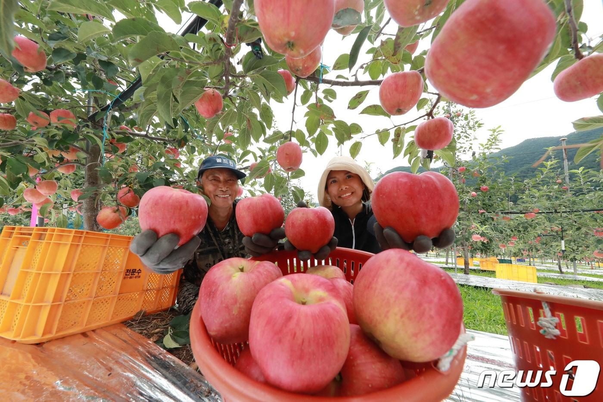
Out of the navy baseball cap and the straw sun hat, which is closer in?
straw sun hat
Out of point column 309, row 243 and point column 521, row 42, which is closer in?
point column 521, row 42
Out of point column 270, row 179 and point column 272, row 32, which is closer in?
point column 272, row 32
